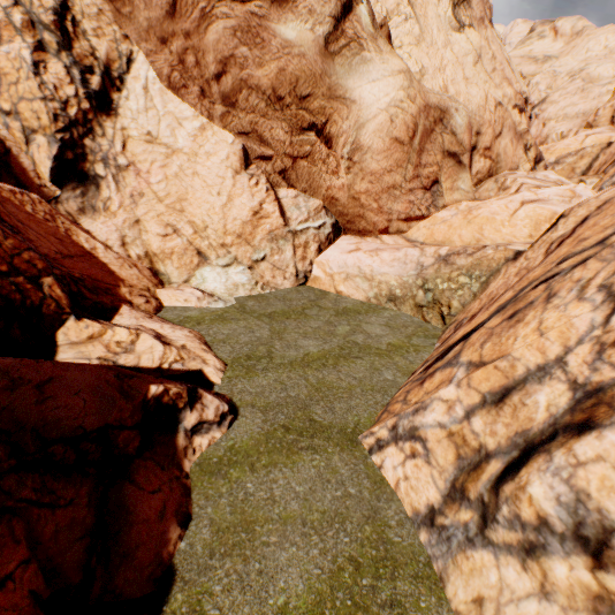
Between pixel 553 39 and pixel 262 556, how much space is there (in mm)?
89423

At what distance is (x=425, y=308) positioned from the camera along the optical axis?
14093 mm

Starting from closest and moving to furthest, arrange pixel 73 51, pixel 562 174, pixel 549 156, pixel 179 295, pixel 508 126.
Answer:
pixel 179 295 < pixel 73 51 < pixel 508 126 < pixel 562 174 < pixel 549 156

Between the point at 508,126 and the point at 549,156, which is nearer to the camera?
the point at 508,126

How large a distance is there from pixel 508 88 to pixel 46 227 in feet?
82.6

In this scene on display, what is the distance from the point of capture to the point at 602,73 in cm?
4506

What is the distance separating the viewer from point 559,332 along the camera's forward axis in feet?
18.2

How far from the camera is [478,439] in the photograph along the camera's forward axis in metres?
5.85

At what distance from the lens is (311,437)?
780 centimetres

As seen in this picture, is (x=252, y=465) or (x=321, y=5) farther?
(x=321, y=5)

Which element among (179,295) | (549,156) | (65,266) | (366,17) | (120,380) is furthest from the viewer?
(549,156)

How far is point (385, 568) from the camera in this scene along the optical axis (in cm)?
542

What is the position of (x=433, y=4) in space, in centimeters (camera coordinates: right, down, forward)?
(667, -1588, 2026)

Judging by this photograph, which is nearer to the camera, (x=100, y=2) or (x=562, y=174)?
(x=100, y=2)

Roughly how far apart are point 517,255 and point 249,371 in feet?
29.4

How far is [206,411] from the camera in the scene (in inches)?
300

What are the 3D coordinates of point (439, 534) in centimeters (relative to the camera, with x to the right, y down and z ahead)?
(214, 370, 570)

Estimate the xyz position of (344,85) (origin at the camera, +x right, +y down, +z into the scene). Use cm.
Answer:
(164, -950, 1651)

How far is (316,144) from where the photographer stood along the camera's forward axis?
16.5 m

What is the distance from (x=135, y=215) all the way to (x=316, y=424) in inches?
442

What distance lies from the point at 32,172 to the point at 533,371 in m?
16.9

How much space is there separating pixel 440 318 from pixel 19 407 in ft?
40.5

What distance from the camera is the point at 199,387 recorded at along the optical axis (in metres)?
8.90
